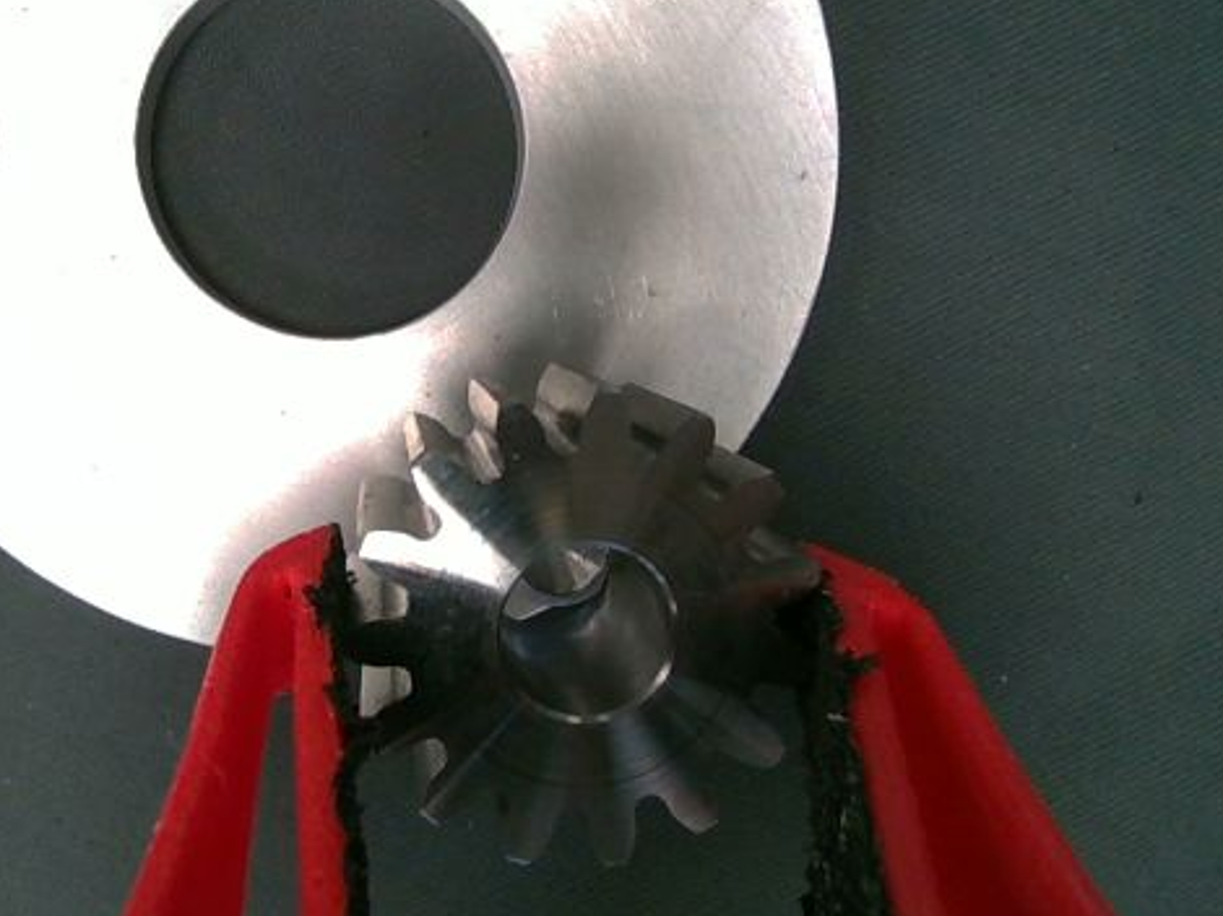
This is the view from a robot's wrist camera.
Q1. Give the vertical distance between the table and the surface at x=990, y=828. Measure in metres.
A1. ~0.077 metres

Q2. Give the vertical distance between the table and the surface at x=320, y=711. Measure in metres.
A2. ~0.063 metres

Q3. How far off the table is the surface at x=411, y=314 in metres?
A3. ~0.000 metres

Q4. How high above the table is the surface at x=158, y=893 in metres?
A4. ~0.077 metres

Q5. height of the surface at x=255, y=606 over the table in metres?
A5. ~0.054 metres

